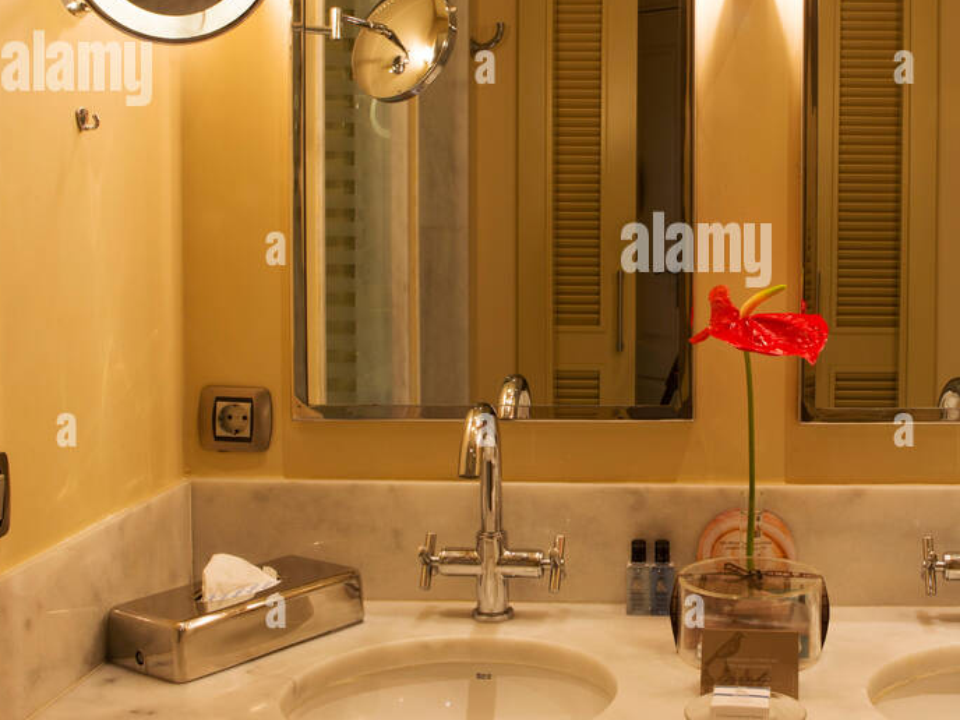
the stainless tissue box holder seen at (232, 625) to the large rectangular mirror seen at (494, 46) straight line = 0.72 metres.
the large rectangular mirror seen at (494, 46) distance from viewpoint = 1.89 metres.
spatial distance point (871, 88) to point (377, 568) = 0.83 metres.
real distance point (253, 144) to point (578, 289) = 0.43 metres.
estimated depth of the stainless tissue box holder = 1.71 metres.
